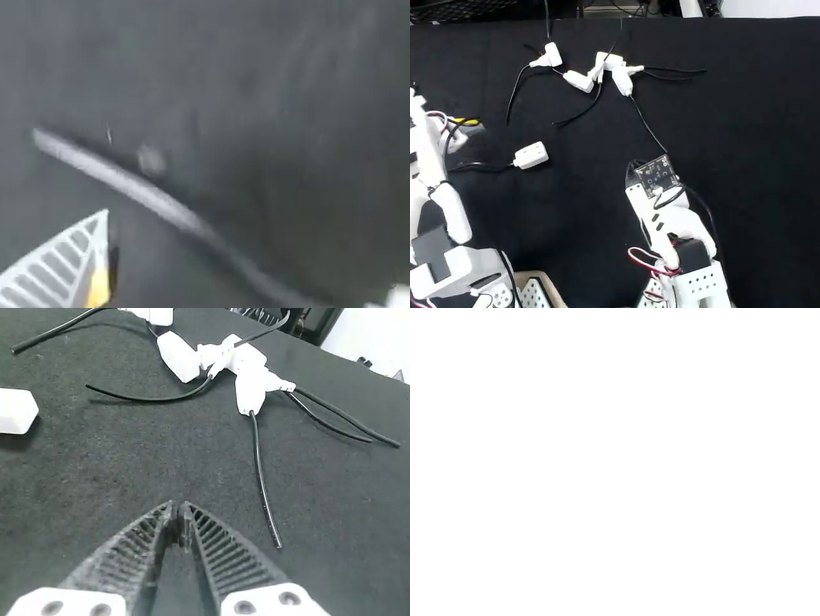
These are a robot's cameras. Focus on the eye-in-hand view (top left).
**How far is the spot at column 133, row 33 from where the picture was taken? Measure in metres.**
0.169 m

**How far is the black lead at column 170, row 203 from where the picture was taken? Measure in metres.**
0.180 m

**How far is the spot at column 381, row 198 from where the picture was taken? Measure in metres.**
0.192 m

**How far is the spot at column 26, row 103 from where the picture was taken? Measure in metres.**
0.168 m

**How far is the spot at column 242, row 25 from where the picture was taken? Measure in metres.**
0.173 m

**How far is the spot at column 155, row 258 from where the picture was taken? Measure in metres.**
0.185 m

